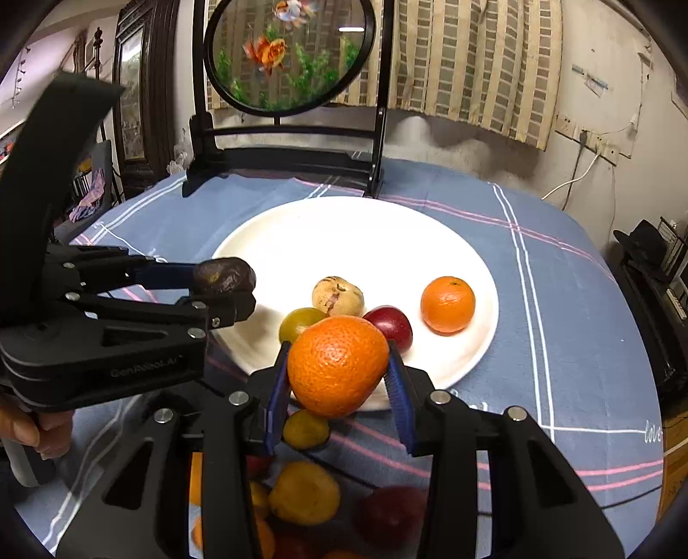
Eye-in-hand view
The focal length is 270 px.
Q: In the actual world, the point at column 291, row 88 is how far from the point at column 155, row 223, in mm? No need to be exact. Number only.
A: 299
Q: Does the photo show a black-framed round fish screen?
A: Yes
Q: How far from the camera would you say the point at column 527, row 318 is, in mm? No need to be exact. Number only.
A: 208
